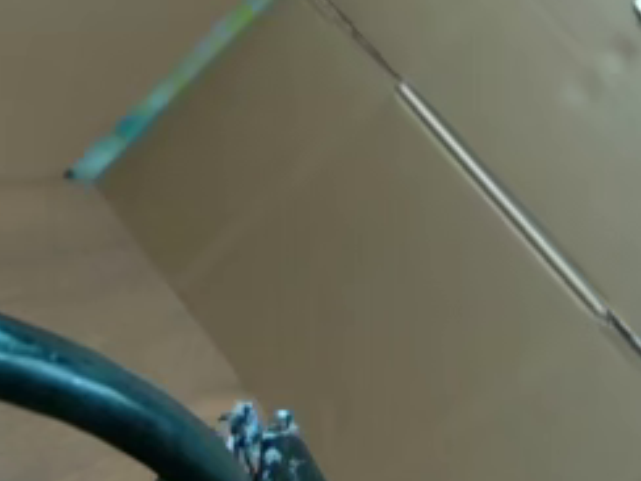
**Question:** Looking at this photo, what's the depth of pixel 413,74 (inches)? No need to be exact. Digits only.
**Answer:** 44

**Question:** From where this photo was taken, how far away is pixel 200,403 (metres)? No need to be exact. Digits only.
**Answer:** 1.10

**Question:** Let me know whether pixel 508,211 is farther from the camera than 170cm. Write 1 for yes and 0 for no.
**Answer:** 0

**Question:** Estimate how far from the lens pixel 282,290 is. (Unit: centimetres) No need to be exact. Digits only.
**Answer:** 120

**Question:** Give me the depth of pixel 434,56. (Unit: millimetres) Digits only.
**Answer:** 1105

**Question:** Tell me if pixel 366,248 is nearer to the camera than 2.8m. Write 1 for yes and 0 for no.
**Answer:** 1

